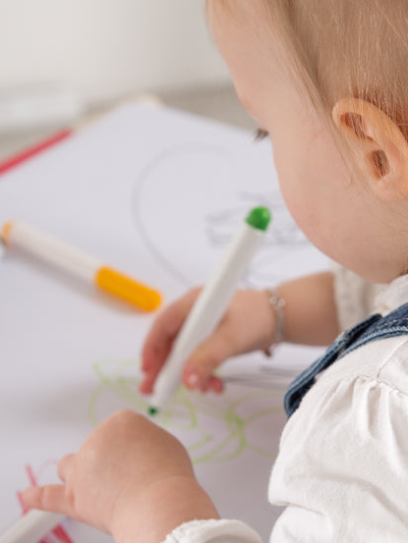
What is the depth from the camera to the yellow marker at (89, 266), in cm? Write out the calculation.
Opposite edges: (1, 228), (159, 305)
Actual size across the line of sight ~ 14.0 cm
Size in the image = sqrt((159 - 1)**2 + (305 - 228)**2) = 176 px
Focal length ~ 860 px
Depth = focal length * actual size / size in the image = 860 * 14.0 / 176 = 68.4 cm
